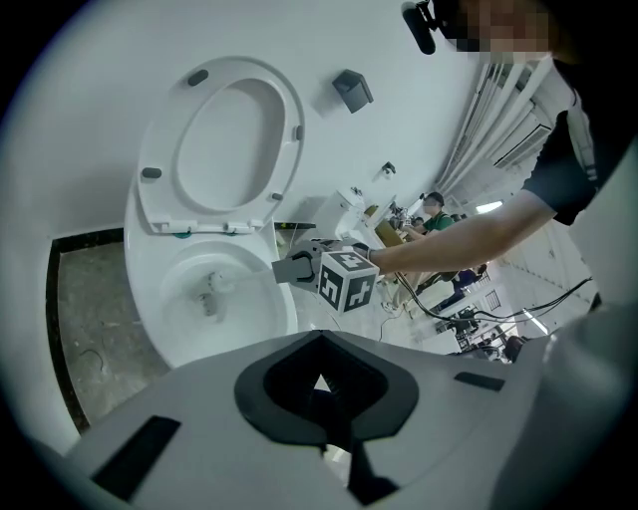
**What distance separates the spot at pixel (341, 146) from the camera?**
Approx. 85.6 cm

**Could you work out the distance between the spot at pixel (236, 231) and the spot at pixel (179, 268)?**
Approx. 19.2 cm

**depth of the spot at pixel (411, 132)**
Approx. 105.8 cm

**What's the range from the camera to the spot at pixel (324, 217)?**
Approx. 111.1 cm

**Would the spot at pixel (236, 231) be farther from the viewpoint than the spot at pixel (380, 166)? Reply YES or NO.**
NO

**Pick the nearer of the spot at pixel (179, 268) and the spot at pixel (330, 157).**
The spot at pixel (179, 268)

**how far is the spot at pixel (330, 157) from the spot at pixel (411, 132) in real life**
Approx. 97.0 cm

